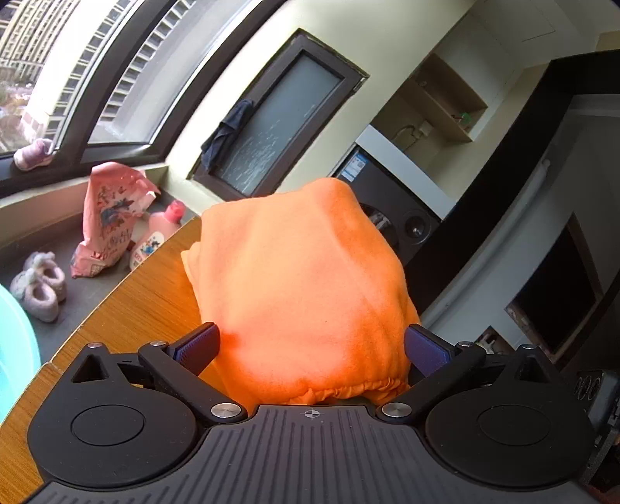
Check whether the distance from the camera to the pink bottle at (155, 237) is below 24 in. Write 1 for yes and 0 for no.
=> 0
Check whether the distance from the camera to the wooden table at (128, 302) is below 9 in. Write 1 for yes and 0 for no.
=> 1
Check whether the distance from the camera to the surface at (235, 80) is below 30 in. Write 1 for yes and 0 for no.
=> 0
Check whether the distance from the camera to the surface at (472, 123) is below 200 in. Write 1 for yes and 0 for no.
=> 1
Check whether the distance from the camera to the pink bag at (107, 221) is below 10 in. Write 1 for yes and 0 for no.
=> 0
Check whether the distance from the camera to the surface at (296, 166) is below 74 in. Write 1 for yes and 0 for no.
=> 1
